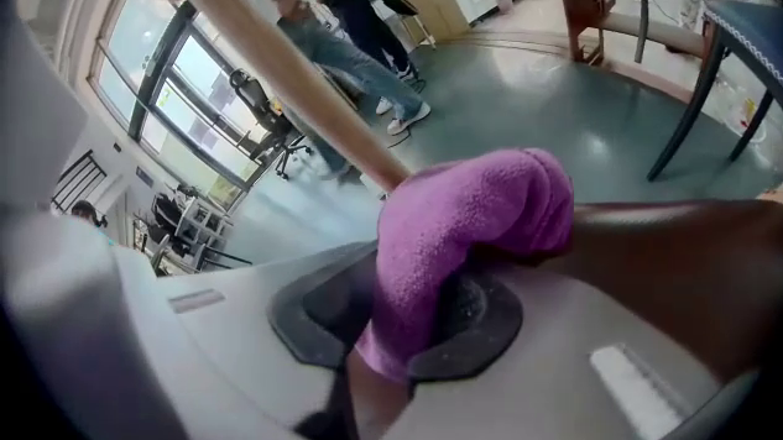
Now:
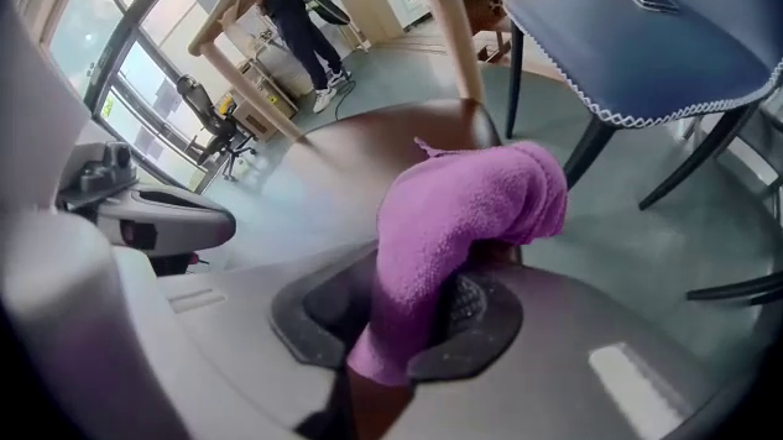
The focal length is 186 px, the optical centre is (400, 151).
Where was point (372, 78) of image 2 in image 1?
[443, 77]
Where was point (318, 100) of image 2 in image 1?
[382, 100]
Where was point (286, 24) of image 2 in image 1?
[349, 14]
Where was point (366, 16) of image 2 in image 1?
[429, 10]
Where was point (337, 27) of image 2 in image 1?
[400, 20]
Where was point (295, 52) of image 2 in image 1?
[357, 46]
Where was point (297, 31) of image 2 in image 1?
[361, 22]
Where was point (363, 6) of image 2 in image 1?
out of view
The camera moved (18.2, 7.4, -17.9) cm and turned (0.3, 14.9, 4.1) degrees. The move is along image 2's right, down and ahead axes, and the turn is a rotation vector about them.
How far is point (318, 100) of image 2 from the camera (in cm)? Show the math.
Match in image 1: (382, 100)
Lens distortion: small
With the camera's turn undone = (382, 100) rotated by (-0.3, -14.9, -4.1) degrees = (327, 101)
Parallax in x = 327 − 318 = 9 px, too small to triangulate
Depth ≈ 148.5 cm
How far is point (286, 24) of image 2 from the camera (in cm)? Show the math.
Match in image 1: (349, 14)
Lens distortion: too large to triangulate
Depth ≈ 112.8 cm
